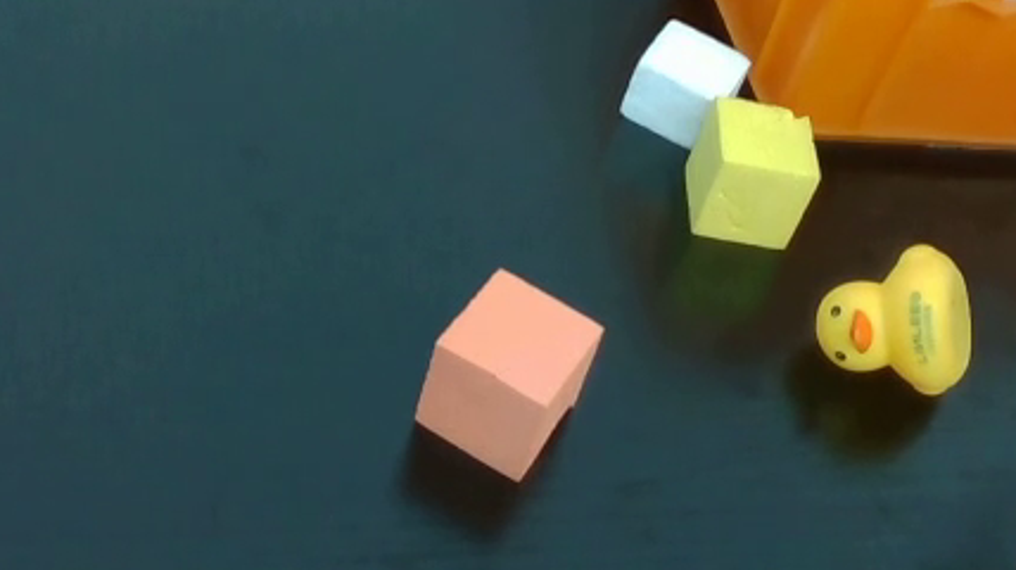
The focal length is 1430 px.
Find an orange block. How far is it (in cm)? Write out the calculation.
Position in the image: (509, 364)
Edge pixels: (462, 447), (549, 298)
Apparent span = sqrt((549 - 462)**2 + (447 - 298)**2) = 173 px
Physical span ~ 5.1 cm
Distance from the camera = focal length * physical span / apparent span = 1430 * 5.1 / 173 = 42.2 cm
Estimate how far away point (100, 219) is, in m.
0.454
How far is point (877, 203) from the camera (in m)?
0.569
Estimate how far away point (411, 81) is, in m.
0.546
